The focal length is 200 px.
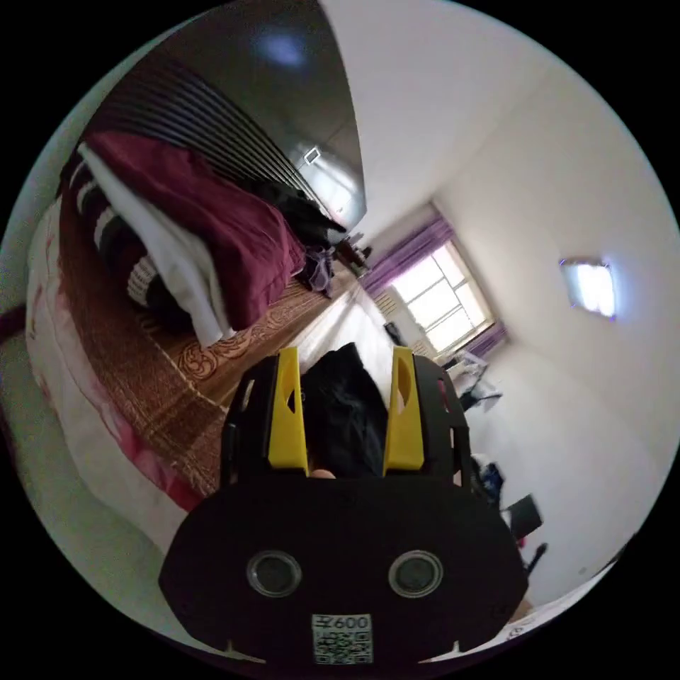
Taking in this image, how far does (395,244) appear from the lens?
5817mm

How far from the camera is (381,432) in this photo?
708mm

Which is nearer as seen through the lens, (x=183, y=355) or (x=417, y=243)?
(x=183, y=355)

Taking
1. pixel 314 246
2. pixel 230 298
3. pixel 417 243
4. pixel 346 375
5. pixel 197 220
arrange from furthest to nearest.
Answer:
pixel 417 243
pixel 314 246
pixel 346 375
pixel 230 298
pixel 197 220

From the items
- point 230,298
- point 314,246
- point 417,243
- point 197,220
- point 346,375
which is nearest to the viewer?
point 197,220

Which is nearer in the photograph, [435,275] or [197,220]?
[197,220]

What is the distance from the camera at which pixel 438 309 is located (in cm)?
641.0

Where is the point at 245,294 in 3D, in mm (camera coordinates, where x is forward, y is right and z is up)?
(319, -173, 92)

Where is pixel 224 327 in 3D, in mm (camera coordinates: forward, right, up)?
(325, -216, 36)

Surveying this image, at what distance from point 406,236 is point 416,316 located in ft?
8.88

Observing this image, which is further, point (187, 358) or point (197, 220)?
point (187, 358)

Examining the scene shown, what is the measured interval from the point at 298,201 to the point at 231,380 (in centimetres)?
121.9

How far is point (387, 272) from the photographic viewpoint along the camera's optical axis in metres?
6.16

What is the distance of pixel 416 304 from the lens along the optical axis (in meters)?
6.50

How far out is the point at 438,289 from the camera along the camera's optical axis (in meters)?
6.19

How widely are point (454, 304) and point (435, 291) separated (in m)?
0.82

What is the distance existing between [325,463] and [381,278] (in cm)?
648.1

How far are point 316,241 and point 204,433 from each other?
4.034 ft

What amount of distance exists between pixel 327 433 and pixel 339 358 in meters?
0.26

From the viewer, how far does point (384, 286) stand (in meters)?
6.34

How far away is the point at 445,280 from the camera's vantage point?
6038 millimetres

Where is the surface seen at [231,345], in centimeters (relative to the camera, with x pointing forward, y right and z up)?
(43.8, -27.2, 0.5)

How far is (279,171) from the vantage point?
3.373 feet
